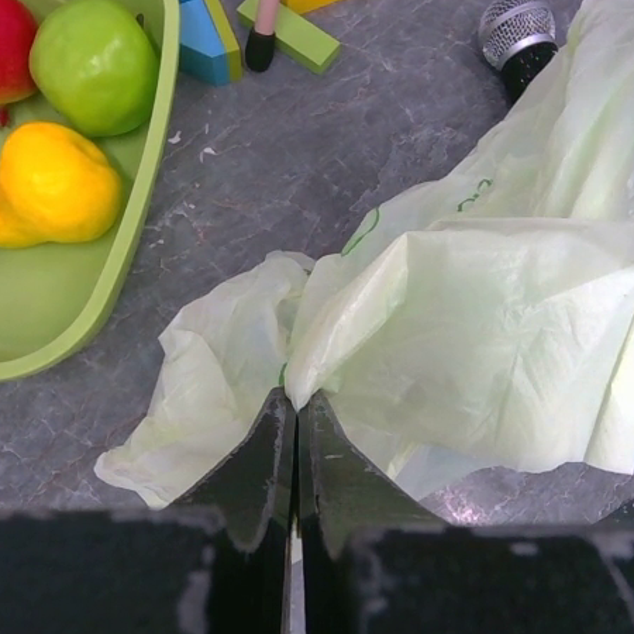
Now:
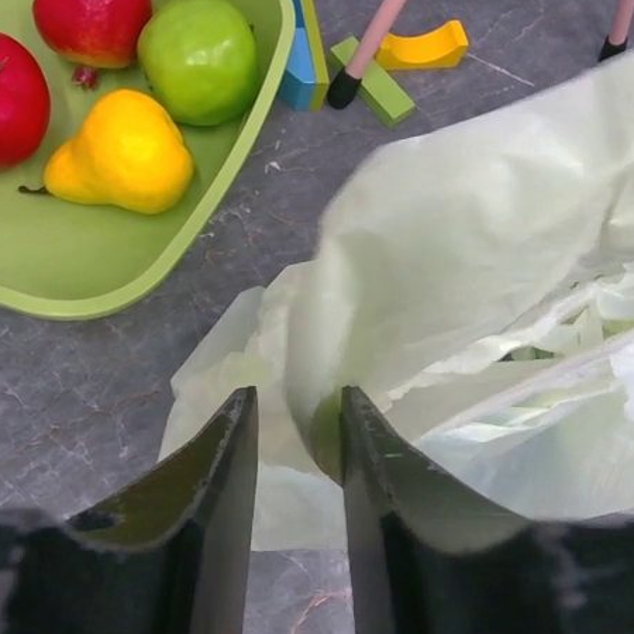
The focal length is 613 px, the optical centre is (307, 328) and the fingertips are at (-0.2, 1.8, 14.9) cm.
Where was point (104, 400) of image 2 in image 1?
[96, 435]
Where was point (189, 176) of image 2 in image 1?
[117, 191]
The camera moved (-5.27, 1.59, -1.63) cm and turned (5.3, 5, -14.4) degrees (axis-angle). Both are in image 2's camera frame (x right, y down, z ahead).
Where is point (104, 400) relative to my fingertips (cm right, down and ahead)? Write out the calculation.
Match in image 1: (96, 435)
Lens distortion: small
Corrected for the turn = (96, 435) rotated by (-5.3, -5, 14.4) degrees = (2, 433)
Disparity in x = 2 - 104 = -102 px
Pixels from centre = 2 - 307 = -305 px
Depth = (focal length × move right - pixels from centre × move ahead) / disparity = (613 × (-5.27) - (-305) × (-1.63)) / (-102) = (-3230.51 - 497.15) / (-102) = -3727.66 / (-102) = 36.5 cm
Right of the camera = (x - centre x) × depth / focal length = (104 - 307) × 36.5 / 613 = -12.1 cm
Down from the camera = (y - centre y) × depth / focal length = (400 - 328) × 36.5 / 613 = 4.3 cm
Offset = (right, down, depth) - fingertips = (-12.1, 4.3, 36.5) - (-0.2, 1.8, 14.9) = (-11.9, 2.5, 21.6) cm
Between the fingers? no
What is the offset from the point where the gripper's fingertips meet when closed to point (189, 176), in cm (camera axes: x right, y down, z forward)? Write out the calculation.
Match in image 1: (117, 191)
Lens distortion: small
Corrected for the turn = (117, 191) rotated by (-5.3, -5, 14.4) degrees = (95, 196)
Disparity in x = 95 - 189 = -94 px
Pixels from centre = 95 - 307 = -212 px
Depth = (focal length × move right - pixels from centre × move ahead) / disparity = (613 × (-5.27) - (-212) × (-1.63)) / (-94) = (-3230.51 - 345.56) / (-94) = -3576.07 / (-94) = 38.0 cm
Right of the camera = (x - centre x) × depth / focal length = (189 - 307) × 38.0 / 613 = -7.3 cm
Down from the camera = (y - centre y) × depth / focal length = (176 - 328) × 38.0 / 613 = -9.4 cm
Offset = (right, down, depth) - fingertips = (-7.3, -9.4, 38.0) - (-0.2, 1.8, 14.9) = (-7.1, -11.2, 23.1) cm
Between the fingers? no
